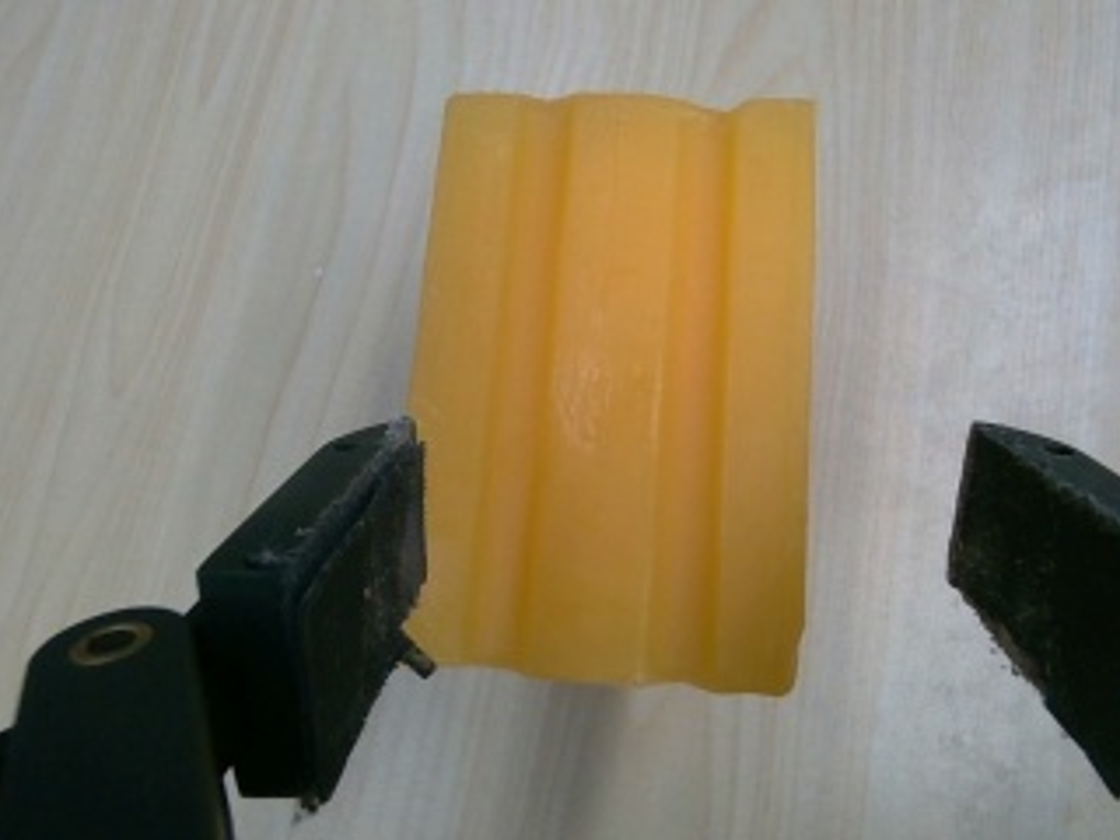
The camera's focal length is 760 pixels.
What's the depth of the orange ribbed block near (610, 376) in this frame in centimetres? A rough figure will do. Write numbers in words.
thirteen centimetres
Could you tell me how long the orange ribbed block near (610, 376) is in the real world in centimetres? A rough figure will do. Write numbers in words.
ten centimetres
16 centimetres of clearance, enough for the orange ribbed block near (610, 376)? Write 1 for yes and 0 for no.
1
